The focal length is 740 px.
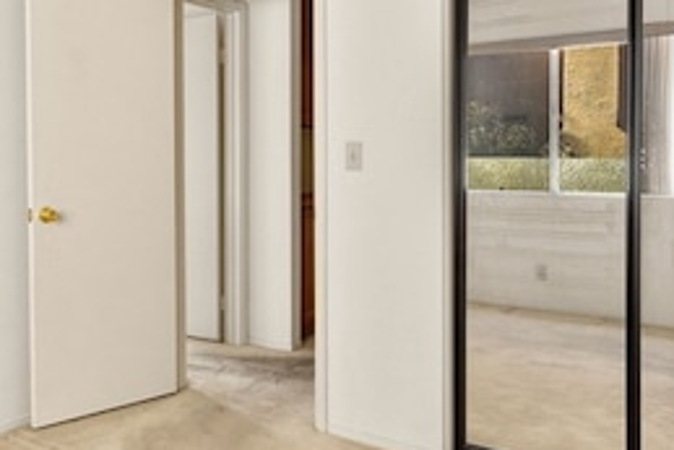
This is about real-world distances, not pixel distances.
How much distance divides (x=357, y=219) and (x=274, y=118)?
4.88 feet

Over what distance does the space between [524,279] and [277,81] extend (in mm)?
1977

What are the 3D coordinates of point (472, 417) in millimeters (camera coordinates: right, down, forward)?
(488, 743, 3166)

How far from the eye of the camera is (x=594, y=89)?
9.56 ft

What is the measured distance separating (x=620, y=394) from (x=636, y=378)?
0.62 feet

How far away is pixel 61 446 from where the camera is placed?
117 inches

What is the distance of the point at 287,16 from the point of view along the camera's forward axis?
4351mm

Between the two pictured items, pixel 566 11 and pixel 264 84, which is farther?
pixel 264 84

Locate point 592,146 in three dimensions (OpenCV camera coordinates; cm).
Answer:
(88, -29, 296)

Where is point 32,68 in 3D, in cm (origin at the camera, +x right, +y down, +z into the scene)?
(-129, -66, 293)

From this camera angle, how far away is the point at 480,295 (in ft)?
10.3

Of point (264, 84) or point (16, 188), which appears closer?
point (16, 188)

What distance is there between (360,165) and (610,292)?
1001mm

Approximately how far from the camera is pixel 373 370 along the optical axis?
3209mm

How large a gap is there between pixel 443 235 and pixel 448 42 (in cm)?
73

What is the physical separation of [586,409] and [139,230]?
1.99 meters

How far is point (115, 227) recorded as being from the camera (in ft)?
11.0

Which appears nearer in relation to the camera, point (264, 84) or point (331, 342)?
point (331, 342)

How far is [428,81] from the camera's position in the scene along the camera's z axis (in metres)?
2.99

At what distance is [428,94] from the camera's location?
9.81 ft

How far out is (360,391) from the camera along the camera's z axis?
3.24 meters
